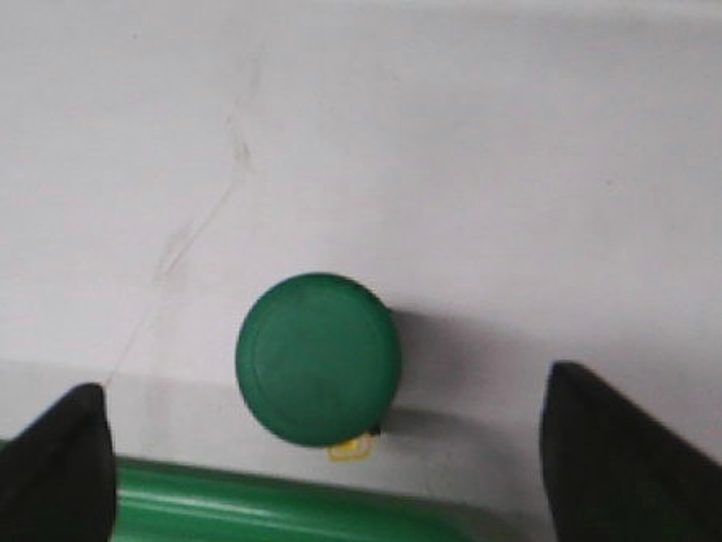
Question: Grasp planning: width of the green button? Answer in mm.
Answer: 38

